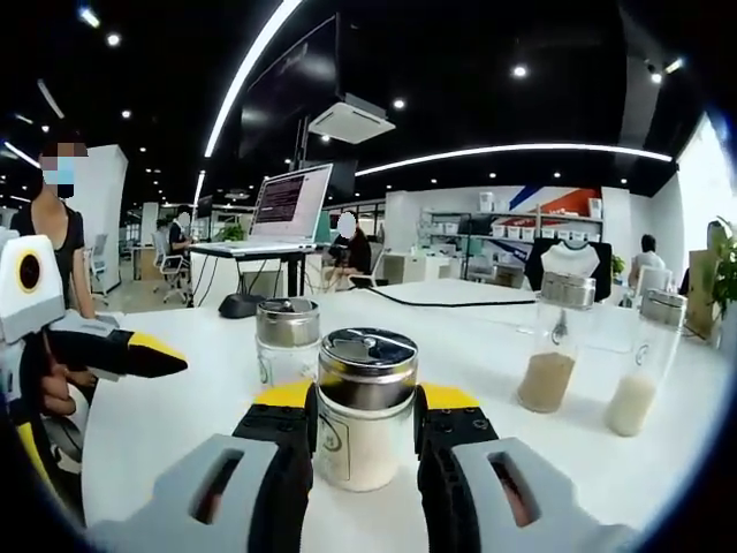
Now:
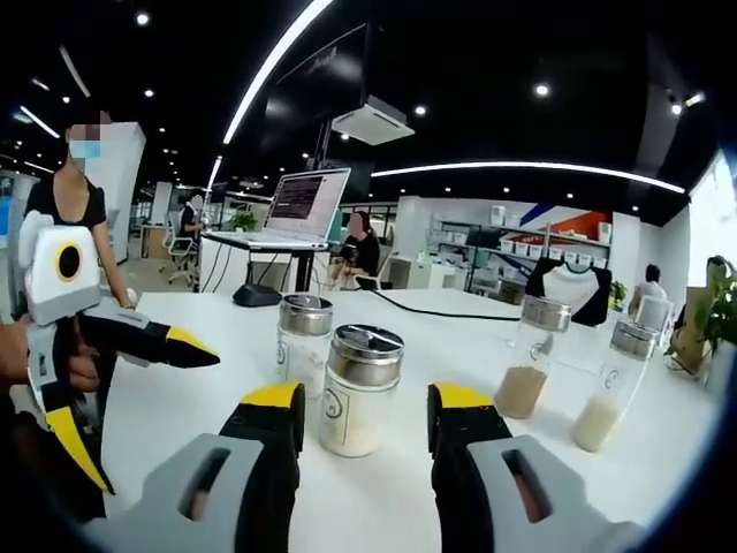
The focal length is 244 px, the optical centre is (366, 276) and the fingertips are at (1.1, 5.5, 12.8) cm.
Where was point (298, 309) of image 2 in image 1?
[277, 315]
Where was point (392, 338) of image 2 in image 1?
[398, 339]
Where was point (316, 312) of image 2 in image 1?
[298, 317]
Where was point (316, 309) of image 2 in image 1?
[298, 313]
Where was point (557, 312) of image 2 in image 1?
[580, 286]
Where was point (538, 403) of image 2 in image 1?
[567, 392]
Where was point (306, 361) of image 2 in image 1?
[295, 376]
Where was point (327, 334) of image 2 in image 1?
[315, 343]
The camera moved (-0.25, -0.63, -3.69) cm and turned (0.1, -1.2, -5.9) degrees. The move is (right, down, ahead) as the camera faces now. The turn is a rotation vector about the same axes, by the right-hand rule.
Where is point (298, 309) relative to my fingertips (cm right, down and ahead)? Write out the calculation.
Match in image 1: (277, 315)
Lens distortion: too large to triangulate
Depth ≈ 17.9 cm
Right of the camera = (x − centre x) × depth / focal length = (298 − 366) × 17.9 / 244 = -5.0 cm
Down from the camera = (y − centre y) × depth / focal length = (309 − 276) × 17.9 / 244 = 2.4 cm
Offset = (right, down, depth) − fingertips = (-5.0, 2.4, 17.9) − (1.1, 5.5, 12.8) = (-6.1, -3.1, 5.1) cm
Would the fingertips close on that exact spot? no
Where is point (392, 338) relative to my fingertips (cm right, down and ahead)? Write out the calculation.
Match in image 1: (398, 339)
Lens distortion: small
With the camera's turn undone = (398, 339) rotated by (-0.1, 1.2, 5.9) degrees = (397, 343)
Disparity in x = 397 − 392 = 5 px, too small to triangulate
Depth ≈ 14.2 cm
Right of the camera = (x − centre x) × depth / focal length = (392 − 366) × 14.2 / 244 = 1.5 cm
Down from the camera = (y − centre y) × depth / focal length = (338 − 276) × 14.2 / 244 = 3.6 cm
Offset = (right, down, depth) − fingertips = (1.5, 3.6, 14.2) − (1.1, 5.5, 12.8) = (0.4, -1.9, 1.4) cm
Would the fingertips close on that exact spot? no
